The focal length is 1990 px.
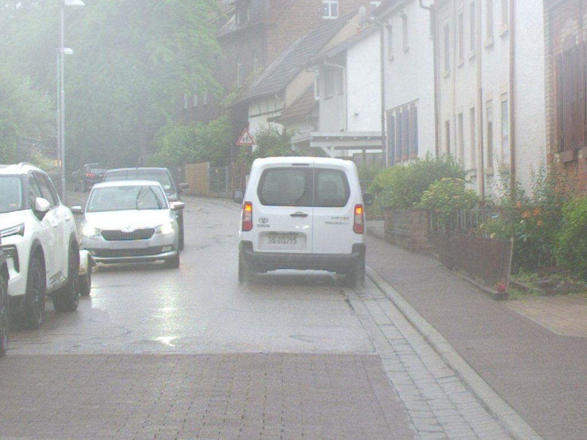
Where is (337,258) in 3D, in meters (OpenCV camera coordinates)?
(0.59, 0.51, 26.89)

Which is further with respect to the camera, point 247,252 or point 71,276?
point 247,252

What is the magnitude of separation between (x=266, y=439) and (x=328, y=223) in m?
15.0

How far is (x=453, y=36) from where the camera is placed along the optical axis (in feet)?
174

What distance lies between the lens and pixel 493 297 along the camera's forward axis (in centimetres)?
2468

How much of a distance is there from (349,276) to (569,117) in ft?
21.1

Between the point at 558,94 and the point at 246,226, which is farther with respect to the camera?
the point at 558,94

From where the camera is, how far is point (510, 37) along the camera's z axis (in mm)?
41672

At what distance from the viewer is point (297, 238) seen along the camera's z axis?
2692 cm

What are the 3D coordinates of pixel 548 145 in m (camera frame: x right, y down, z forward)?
(4.68, -1.35, 36.46)

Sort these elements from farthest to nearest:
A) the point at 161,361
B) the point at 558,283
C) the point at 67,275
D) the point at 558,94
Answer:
the point at 558,94
the point at 558,283
the point at 67,275
the point at 161,361

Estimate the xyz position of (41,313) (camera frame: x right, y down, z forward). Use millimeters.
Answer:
(-2458, 911, 19377)

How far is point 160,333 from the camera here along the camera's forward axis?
19.4 metres

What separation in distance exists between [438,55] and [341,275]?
33.0 m

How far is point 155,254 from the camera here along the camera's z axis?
32.1 metres

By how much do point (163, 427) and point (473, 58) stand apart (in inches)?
1456

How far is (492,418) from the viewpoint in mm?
12598

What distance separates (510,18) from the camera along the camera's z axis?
4020 centimetres

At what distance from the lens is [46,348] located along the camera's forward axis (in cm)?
1819

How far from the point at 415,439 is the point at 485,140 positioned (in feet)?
111

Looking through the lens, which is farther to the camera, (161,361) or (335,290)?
(335,290)

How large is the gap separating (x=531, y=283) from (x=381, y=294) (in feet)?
6.53

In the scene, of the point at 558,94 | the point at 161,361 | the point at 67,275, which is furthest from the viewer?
the point at 558,94
